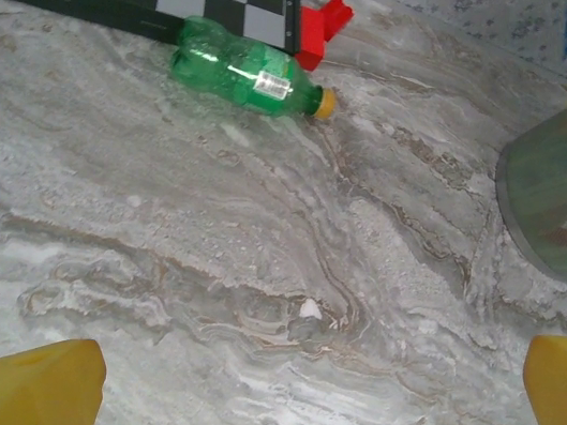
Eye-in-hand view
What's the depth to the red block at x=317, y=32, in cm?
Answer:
Around 44.9 centimetres.
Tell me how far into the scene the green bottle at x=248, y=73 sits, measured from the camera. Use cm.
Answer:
Around 36.8 centimetres.
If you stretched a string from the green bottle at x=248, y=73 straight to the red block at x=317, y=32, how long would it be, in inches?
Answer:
Around 5.0 inches.
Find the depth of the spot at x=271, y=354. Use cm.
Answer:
Around 35.9 centimetres.
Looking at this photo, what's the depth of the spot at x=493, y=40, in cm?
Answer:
Around 64.4 centimetres.
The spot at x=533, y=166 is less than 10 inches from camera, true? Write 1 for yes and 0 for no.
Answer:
0
